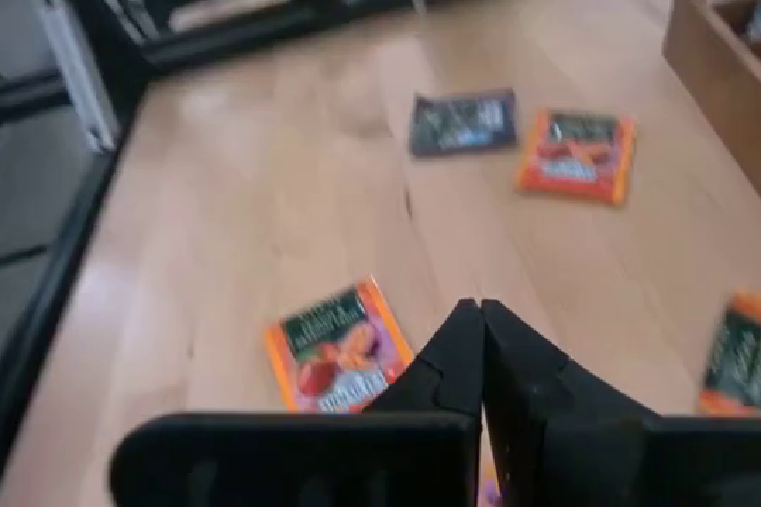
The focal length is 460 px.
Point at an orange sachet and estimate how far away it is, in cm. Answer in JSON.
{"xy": [336, 342], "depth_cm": 23.2}
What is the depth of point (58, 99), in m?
0.462
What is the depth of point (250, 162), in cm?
35.6
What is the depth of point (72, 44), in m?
0.404
